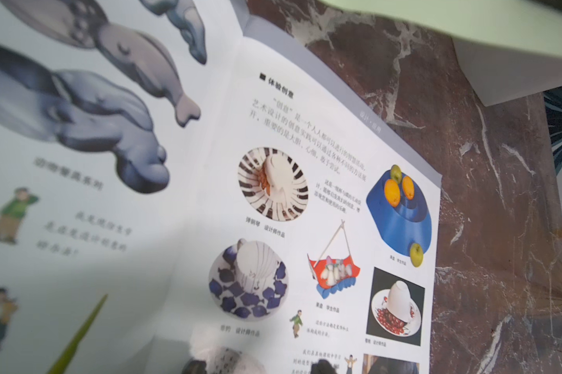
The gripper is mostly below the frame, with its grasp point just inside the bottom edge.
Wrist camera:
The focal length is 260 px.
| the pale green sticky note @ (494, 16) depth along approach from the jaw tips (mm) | 32 |
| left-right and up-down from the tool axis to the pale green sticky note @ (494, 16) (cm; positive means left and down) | [-7.0, -10.4] |
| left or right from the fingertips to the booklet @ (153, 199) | left |
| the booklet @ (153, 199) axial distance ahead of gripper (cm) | 2.6 |
